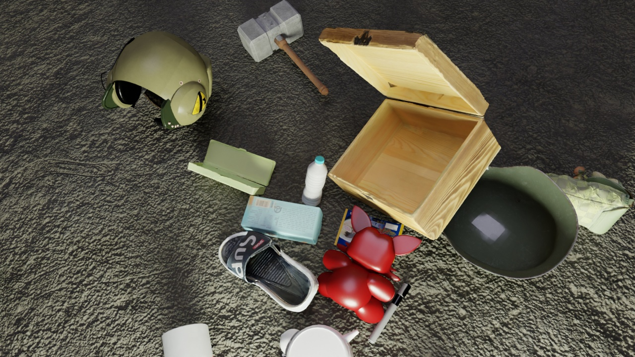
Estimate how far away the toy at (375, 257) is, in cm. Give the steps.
Edges: (411, 235), (365, 322)
Real span ≈ 19.8 cm
Span in pixels = sqrt((411 - 365)^2 + (322 - 235)^2) = 98 px
Focal length ≈ 460 px
Depth = focal length * real span / span in pixels = 460 * 19.8 / 98 = 92.9 cm
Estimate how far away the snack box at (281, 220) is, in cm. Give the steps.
Edges: (244, 212), (321, 227)
Real span ≈ 17.8 cm
Span in pixels = sqrt((321 - 244)^2 + (227 - 212)^2) = 78 px
Depth = focal length * real span / span in pixels = 460 * 17.8 / 78 = 105.0 cm
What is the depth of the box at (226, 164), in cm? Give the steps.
Edges: (189, 163), (264, 191)
Real span ≈ 19.3 cm
Span in pixels = sqrt((264 - 189)^2 + (191 - 163)^2) = 80 px
Depth = focal length * real span / span in pixels = 460 * 19.3 / 80 = 111.0 cm
